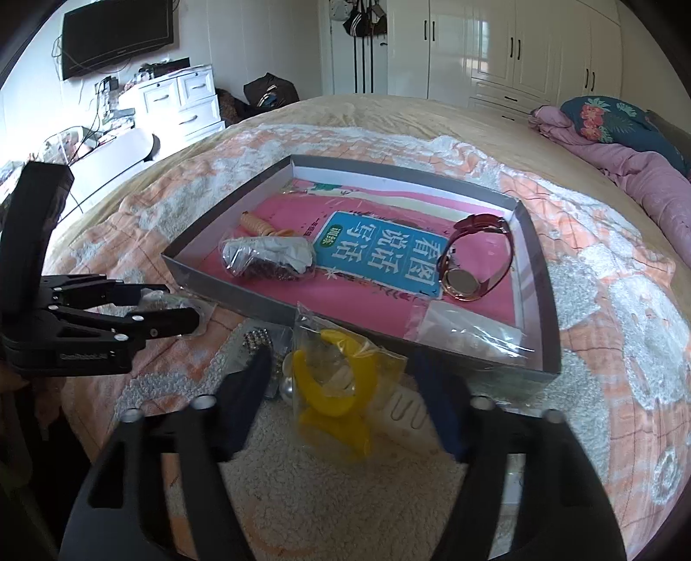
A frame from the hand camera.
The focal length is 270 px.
The point at (196,316) is how far from the camera? -> From the viewpoint of this photo, the point at (196,316) is 6.3 inches away.
What's the z-distance of the point at (232,69) from the camera? -> Along the camera's viewing axis, the point at (232,69) is 57.8 inches out.
Estimate how far the point at (519,150) lies from the point at (232,69) in the physical scene. -> The distance separating the point at (232,69) and the point at (519,150) is roughly 84.3 inches.
Taking 5.4 inches as the threshold, is the point at (381,303) beyond it from the camera? Write 1 for yes and 0 for no. -> 1
what is distance of the point at (519,150) to the camera -> The range from the camera to the point at (519,150) is 22.8 inches.
which is nearer, the point at (427,108) or the point at (508,89) -> Comparing the point at (427,108) and the point at (508,89), the smaller distance from the camera belongs to the point at (427,108).
